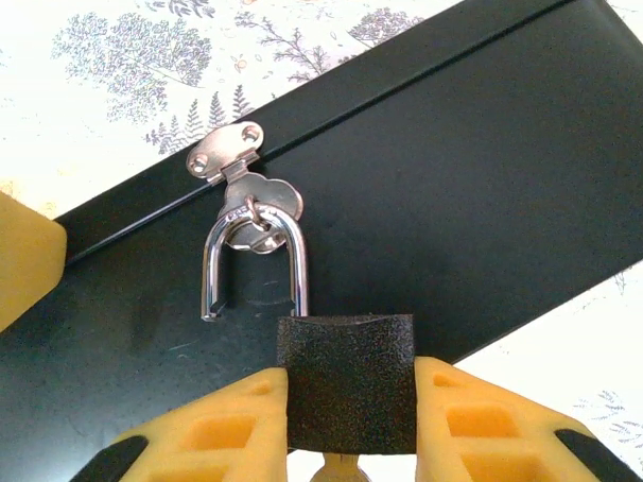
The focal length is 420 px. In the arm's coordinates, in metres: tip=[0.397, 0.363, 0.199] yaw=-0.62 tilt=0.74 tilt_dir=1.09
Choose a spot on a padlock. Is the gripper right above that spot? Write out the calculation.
Padlock: pixel (345, 346)
Going straight down, the gripper lands at: (347, 384)
Error right in the image ≈ 0.001 m
Error up in the image ≈ 0.008 m
Image right, in the arm's axes = (cos(yaw), sin(yaw)) = (cos(-0.62), sin(-0.62)) = (0.814, -0.581)
Image up, in the arm's axes = (-sin(yaw), cos(yaw)) = (0.581, 0.814)
Move = error right × image right + error up × image up = 0.001 × (0.814, -0.581) + 0.008 × (0.581, 0.814) = (0.005, 0.006) m
Goal = tip + move = (0.397, 0.363) + (0.005, 0.006) = (0.402, 0.369) m
Distance to move = √(0.005² + 0.006²) = 0.008 m
Lined up (within 0.02 m)? 0.008 < 0.02, so yes
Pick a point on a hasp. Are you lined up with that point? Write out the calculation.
Hasp: pixel (236, 161)
Going straight down, the gripper lands at: (347, 384)
Error right in the image ≈ -0.032 m
Error up in the image ≈ 0.061 m
Image right, in the arm's axes = (cos(yaw), sin(yaw)) = (cos(-0.62), sin(-0.62)) = (0.814, -0.581)
Image up, in the arm's axes = (-sin(yaw), cos(yaw)) = (0.581, 0.814)
Move = error right × image right + error up × image up = -0.032 × (0.814, -0.581) + 0.061 × (0.581, 0.814) = (0.009, 0.068) m
Goal = tip + move = (0.397, 0.363) + (0.009, 0.068) = (0.406, 0.431) m
Distance to move = √(0.009² + 0.068²) = 0.069 m
Lined up (within 0.02 m)? 0.069 ≥ 0.02, so no
